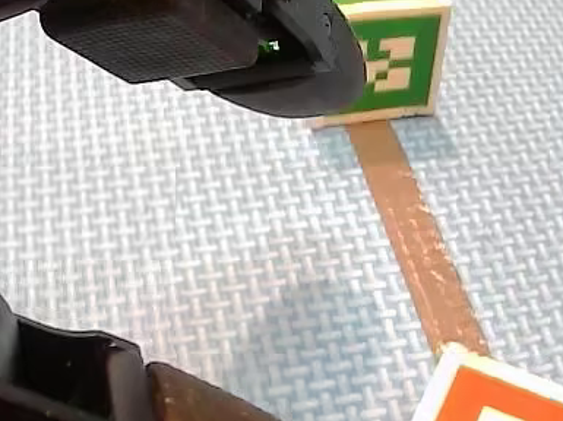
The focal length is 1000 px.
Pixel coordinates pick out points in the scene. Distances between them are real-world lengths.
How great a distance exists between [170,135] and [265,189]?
0.031 meters

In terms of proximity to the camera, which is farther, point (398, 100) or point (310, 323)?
point (398, 100)

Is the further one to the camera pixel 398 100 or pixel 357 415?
pixel 398 100

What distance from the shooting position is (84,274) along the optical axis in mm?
213

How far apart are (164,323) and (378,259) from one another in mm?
50

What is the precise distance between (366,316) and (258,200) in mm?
41

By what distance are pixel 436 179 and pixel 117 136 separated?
0.262ft

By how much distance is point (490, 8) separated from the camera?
0.302 m

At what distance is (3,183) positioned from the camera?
9.17 inches

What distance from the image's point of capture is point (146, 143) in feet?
0.805

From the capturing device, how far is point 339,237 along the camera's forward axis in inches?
8.78

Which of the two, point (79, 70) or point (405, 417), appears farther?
point (79, 70)

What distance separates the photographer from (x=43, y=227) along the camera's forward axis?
0.223 meters

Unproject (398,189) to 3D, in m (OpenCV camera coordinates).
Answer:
(0.028, -0.005, 0.235)

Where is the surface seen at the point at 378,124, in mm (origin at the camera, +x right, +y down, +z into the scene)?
(25, -22, 254)

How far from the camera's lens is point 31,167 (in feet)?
0.779

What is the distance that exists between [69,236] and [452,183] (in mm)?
92

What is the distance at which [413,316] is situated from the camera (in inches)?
8.15

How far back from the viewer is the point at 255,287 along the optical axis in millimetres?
212

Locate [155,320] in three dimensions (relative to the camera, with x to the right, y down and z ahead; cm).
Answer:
(-2.6, 2.3, 20.4)

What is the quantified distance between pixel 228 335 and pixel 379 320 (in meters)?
0.032
